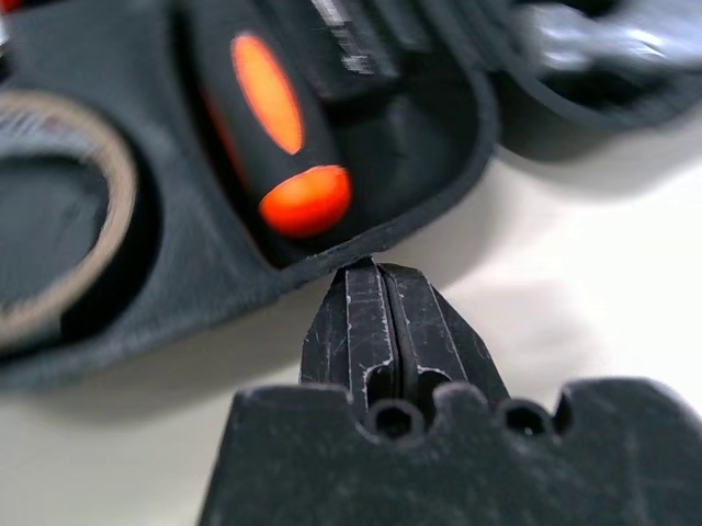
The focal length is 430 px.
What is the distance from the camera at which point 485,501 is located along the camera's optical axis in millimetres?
42

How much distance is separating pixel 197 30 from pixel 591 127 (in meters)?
0.104

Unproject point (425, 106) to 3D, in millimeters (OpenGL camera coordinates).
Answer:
(22, 43, -124)

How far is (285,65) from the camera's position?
108 millimetres

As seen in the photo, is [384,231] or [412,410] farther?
[384,231]

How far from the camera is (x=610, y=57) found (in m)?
0.123

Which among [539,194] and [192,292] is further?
[539,194]

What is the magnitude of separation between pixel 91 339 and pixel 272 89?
0.223ft

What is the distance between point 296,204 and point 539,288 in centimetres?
7.3

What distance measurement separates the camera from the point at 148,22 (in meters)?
0.110

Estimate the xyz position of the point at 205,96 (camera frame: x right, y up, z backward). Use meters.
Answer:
(-0.034, 0.039, -0.105)

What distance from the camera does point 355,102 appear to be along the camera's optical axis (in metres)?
0.120

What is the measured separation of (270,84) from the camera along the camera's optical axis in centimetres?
10.4

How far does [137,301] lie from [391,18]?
0.323 ft

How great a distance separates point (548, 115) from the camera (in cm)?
11.6

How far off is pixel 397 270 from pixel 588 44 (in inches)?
3.58

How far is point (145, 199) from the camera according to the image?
97 millimetres

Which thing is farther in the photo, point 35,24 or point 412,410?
point 35,24

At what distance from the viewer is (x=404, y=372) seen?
0.068m

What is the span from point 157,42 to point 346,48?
0.158 feet

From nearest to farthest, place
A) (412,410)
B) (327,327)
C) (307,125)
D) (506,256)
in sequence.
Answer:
(412,410)
(327,327)
(307,125)
(506,256)

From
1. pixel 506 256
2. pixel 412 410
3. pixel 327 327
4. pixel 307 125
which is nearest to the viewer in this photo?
pixel 412 410

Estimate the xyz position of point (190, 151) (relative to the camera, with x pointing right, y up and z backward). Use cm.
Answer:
(-3.7, 2.5, -10.1)
